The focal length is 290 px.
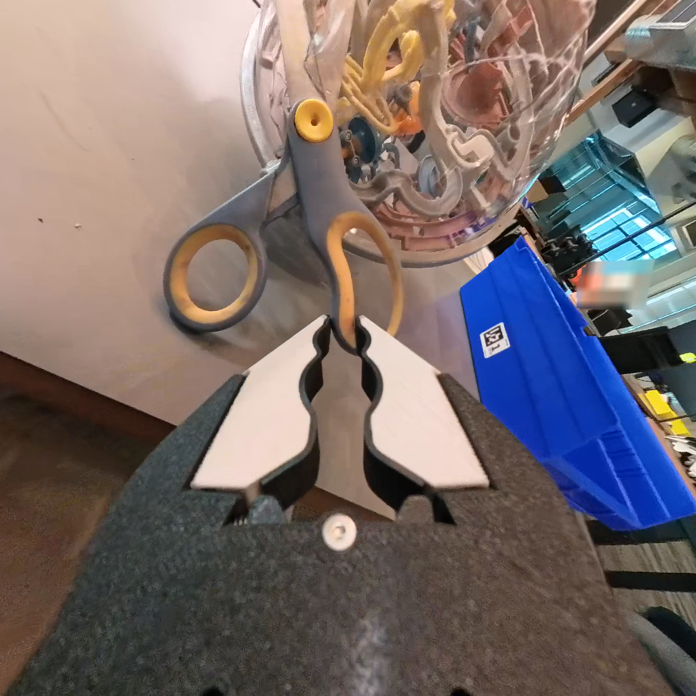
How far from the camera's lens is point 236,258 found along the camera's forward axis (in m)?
0.18

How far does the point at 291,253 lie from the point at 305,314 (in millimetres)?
53

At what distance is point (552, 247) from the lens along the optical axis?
219.5cm

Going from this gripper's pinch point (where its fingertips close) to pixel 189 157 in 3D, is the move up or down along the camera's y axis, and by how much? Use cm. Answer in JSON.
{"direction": "up", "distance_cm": 11.1}

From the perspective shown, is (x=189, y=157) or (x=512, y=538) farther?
(x=189, y=157)

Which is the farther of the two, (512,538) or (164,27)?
(164,27)

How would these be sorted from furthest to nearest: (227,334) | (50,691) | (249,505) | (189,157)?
1. (189,157)
2. (227,334)
3. (249,505)
4. (50,691)

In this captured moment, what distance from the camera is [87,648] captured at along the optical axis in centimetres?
4.1

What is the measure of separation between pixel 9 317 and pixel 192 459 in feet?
0.30

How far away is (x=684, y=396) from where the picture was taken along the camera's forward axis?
437.7 cm

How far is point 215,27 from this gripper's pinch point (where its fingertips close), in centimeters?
37.9

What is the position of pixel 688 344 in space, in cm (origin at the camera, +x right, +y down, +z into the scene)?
(543.9, -6.1, 465.8)

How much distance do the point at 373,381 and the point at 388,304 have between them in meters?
0.19

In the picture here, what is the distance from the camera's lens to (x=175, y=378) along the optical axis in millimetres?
126

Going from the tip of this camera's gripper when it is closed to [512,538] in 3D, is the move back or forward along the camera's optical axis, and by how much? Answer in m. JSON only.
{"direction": "back", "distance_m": 0.098}

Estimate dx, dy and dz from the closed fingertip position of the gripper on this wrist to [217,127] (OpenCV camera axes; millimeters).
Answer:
(-102, -158, 76)

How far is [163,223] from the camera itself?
0.16 meters

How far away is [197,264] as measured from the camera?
6.27 inches

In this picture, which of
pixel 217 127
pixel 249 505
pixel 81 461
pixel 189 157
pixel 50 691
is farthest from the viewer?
pixel 217 127

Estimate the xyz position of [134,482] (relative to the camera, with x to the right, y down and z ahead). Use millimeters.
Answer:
(-47, 29, 64)

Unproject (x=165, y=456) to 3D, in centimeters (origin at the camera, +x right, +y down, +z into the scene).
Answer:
(-4.3, 2.6, 6.9)

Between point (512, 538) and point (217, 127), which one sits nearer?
point (512, 538)

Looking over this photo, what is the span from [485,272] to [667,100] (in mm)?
7739

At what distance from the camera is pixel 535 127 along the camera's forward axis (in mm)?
159

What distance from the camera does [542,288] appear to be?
315mm

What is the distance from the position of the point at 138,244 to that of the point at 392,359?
13.5 cm

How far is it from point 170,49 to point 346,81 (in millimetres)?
212
